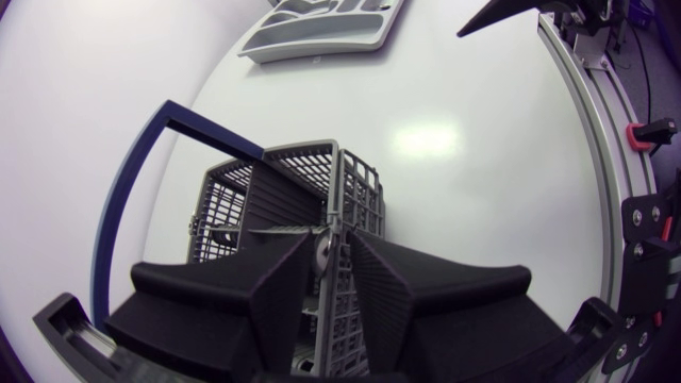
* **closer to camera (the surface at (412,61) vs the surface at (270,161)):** The surface at (270,161)
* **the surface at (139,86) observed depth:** 0.51m
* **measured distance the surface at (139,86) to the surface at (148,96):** 0.04m
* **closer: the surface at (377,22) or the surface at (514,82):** The surface at (514,82)
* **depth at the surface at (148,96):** 0.54m
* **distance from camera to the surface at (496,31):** 0.25m
